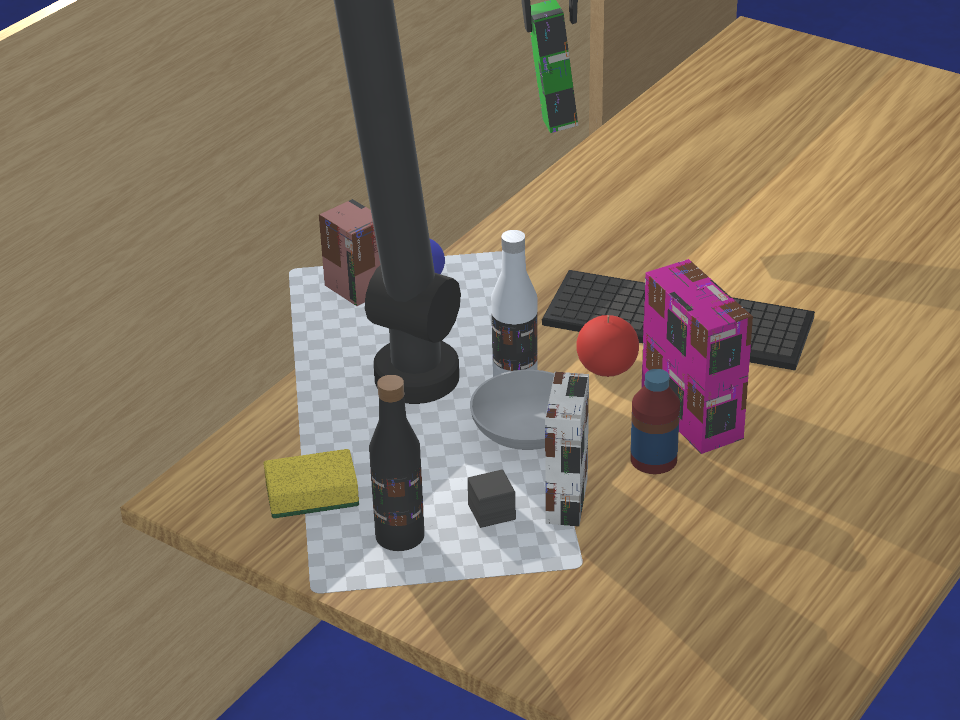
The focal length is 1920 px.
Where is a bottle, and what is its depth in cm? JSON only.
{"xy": [514, 310], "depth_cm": 247.2}
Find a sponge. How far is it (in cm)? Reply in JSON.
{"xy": [311, 483], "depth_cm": 235.4}
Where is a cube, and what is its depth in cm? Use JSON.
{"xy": [491, 498], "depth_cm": 231.5}
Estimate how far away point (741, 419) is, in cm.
244.4
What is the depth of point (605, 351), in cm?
253.2
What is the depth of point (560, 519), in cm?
233.3
